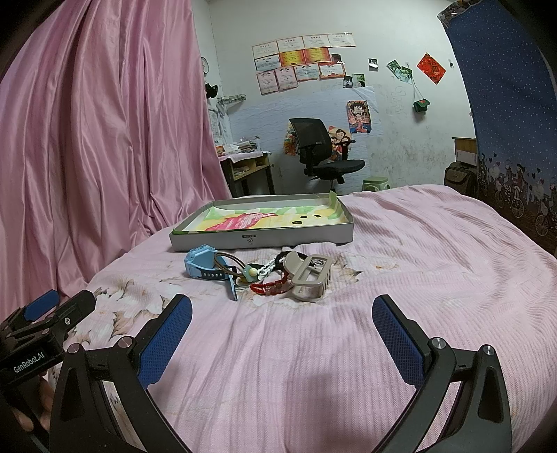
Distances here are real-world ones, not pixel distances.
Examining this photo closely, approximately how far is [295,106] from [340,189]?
3.376 ft

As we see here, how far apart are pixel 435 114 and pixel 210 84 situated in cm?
242.4

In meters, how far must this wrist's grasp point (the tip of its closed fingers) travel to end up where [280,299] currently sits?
0.099

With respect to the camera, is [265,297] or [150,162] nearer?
[265,297]

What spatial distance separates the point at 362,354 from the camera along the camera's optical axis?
13.4 cm

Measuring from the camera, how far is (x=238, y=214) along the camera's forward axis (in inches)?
22.21

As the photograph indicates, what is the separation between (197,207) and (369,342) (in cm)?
106.1

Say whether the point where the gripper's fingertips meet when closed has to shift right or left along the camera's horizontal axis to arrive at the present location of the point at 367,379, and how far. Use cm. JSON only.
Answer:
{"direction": "right", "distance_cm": 5.9}

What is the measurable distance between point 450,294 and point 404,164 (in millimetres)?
2322

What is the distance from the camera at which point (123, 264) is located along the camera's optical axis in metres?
0.338

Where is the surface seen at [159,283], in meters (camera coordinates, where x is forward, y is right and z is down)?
(0.241, -0.157, 0.063)

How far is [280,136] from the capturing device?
83.67 inches

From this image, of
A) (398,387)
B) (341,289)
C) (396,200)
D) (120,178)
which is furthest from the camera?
(120,178)

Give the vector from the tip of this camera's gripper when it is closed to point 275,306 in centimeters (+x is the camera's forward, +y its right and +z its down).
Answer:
(7.8, -0.6, 3.5)

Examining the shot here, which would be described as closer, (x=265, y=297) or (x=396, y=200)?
(x=265, y=297)

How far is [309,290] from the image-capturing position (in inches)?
9.03

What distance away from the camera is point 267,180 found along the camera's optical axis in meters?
2.258

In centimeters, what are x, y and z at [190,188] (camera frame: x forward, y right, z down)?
(109.4, -49.9, -25.8)

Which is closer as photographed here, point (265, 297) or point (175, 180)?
point (265, 297)

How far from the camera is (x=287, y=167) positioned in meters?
2.241

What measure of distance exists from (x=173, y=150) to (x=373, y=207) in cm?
108.7

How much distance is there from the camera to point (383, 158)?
201.3 centimetres

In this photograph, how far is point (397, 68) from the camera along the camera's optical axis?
155.3 cm

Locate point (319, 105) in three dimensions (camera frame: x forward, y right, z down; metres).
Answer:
(1.923, 0.410, -1.364)

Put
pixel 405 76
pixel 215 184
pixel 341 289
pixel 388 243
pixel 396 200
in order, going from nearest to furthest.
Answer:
pixel 341 289 → pixel 388 243 → pixel 396 200 → pixel 215 184 → pixel 405 76

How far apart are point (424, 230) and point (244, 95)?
2.348 m

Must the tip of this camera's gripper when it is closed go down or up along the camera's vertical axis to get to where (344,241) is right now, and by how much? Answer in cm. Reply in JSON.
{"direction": "up", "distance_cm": 2.5}
